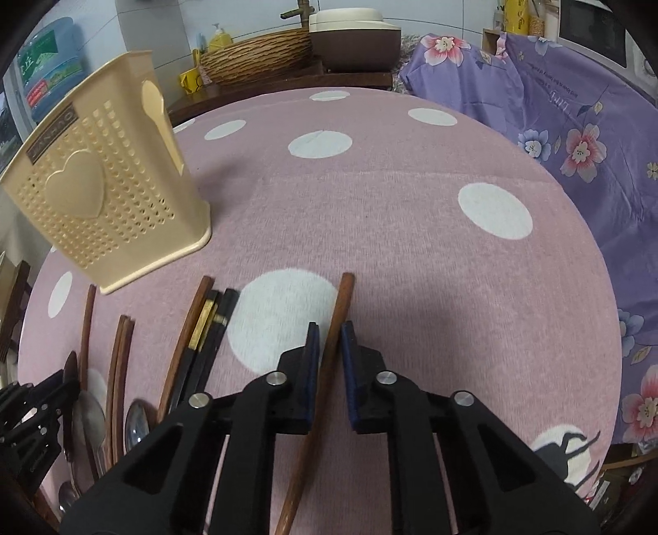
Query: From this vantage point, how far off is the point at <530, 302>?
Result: About 0.123 m.
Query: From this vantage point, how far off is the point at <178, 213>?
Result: About 0.152 m.
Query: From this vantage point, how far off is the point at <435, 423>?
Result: About 0.064 m.
